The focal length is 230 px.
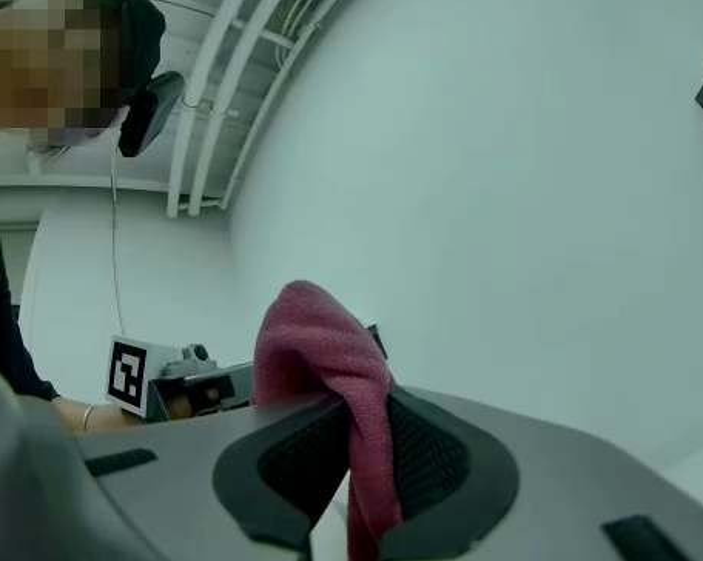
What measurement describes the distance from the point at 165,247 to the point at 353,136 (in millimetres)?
1625

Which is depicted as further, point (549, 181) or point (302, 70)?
point (302, 70)

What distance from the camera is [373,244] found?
69.2cm

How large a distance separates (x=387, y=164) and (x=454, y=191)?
23.9 centimetres

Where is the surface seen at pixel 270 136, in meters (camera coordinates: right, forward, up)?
(-0.516, 1.273, 0.884)

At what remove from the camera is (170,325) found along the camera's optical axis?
1.305 metres

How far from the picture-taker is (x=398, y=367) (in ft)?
2.111

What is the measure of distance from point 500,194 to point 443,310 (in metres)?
0.295

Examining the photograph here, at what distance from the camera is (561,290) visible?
0.340 m

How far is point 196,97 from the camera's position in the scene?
3.171 feet

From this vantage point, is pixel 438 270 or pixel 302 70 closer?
pixel 438 270

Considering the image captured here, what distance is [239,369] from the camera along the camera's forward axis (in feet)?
0.620

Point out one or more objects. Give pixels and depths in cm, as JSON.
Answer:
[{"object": "dark pink terry cloth", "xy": [322, 350], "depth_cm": 9.7}]

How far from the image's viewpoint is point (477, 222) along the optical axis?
1.508 feet

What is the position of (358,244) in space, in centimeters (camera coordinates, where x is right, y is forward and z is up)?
(2.1, 73.9, 11.6)

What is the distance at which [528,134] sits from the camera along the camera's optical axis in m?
0.353

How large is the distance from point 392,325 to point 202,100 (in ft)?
5.300

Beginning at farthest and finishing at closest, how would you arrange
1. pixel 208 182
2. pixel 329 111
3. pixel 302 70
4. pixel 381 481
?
1. pixel 208 182
2. pixel 302 70
3. pixel 329 111
4. pixel 381 481
